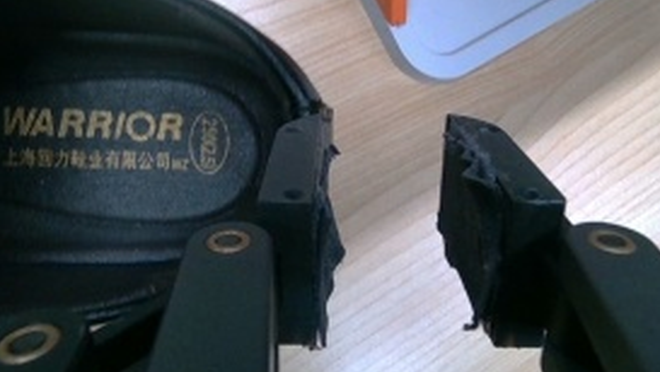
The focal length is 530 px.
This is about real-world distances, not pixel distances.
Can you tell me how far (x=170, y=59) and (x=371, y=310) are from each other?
0.125m

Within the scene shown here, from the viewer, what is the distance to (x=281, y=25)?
201 millimetres

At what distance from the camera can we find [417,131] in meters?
0.218

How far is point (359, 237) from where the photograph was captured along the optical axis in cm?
21.5

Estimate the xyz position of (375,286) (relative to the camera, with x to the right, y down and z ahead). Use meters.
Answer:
(0.019, 0.041, 0.218)

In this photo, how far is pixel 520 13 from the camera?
0.714ft

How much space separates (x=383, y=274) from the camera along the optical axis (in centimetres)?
21.8

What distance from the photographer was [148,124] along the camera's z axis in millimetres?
184

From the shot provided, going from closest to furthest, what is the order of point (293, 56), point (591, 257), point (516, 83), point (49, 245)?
point (591, 257)
point (49, 245)
point (293, 56)
point (516, 83)

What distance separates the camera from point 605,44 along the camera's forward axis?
0.775ft

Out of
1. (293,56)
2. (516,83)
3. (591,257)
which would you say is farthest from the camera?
(516,83)

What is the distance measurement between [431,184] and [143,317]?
0.164 meters

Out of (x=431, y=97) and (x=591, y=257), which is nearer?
(x=591, y=257)

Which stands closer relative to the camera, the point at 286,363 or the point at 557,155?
the point at 286,363

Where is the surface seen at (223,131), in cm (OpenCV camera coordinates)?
(-3.8, -2.0, 18.8)

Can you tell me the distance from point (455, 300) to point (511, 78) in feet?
0.325

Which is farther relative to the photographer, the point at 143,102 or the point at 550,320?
the point at 143,102

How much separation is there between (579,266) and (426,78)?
0.483 ft

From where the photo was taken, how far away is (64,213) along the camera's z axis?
183 mm

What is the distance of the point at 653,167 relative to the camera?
24.7 centimetres

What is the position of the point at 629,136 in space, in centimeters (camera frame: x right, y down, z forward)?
(14.0, -2.3, 24.2)

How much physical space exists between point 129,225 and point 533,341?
0.144 m
